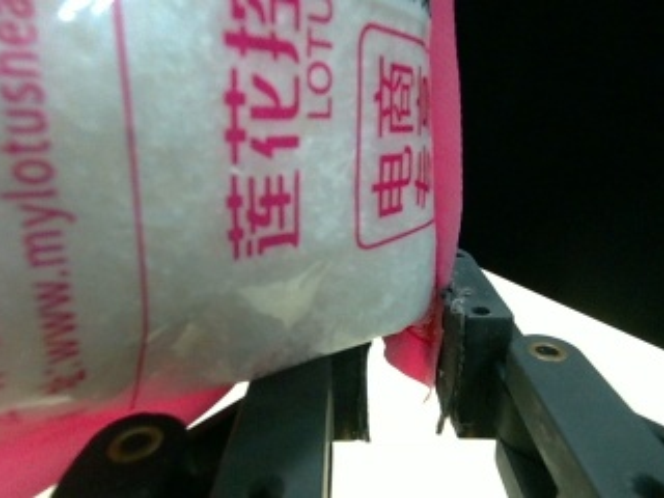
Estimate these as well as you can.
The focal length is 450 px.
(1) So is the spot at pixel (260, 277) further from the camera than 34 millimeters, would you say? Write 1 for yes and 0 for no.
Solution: 1
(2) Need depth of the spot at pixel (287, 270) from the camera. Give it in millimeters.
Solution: Maybe 62 millimeters.
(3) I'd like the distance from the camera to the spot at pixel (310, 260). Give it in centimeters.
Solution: 6.4 centimeters from the camera.
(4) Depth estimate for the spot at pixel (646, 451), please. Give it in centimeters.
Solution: The spot at pixel (646, 451) sits about 5.0 centimeters away.
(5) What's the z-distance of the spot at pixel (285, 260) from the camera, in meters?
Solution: It's about 0.062 meters away.
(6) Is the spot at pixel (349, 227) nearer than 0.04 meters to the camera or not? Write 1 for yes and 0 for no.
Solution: 0
